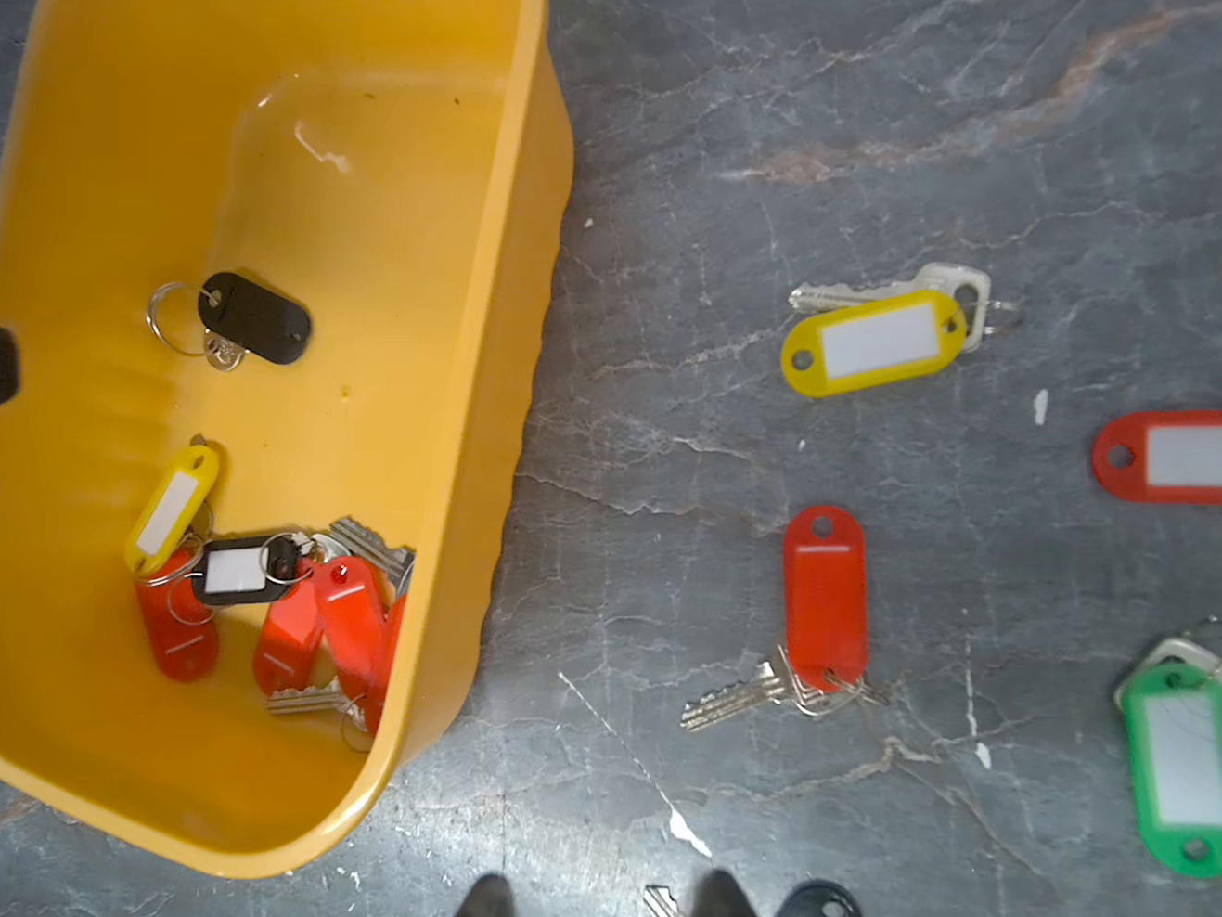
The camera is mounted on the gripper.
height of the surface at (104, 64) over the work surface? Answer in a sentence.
Its height is 1.9 inches.
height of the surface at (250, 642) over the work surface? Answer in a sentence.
It's 0.0 inches up.
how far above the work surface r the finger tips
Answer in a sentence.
The drop is 3.8 inches.
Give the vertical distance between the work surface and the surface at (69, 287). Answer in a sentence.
Its height is 1.7 inches.
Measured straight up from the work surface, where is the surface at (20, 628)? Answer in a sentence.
It's 1.7 inches up.
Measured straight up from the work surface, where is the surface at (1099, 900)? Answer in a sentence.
Its height is 0.0 inches.
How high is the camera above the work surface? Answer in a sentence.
It's 7.6 inches up.
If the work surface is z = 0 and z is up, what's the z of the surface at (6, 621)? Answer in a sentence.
It's 1.9 inches up.
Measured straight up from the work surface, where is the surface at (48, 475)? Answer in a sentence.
Its height is 1.6 inches.
